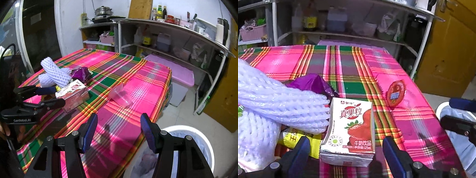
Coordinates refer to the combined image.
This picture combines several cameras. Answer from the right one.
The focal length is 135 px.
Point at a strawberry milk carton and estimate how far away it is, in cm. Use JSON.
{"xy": [348, 133], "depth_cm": 13.3}
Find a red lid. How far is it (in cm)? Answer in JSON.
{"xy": [396, 93], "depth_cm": 20.0}
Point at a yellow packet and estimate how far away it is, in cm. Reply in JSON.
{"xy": [315, 146], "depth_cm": 14.3}
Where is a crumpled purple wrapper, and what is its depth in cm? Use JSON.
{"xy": [313, 83], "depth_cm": 17.0}
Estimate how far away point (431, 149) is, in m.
0.161
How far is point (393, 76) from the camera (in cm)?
29.9
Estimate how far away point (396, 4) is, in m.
0.617
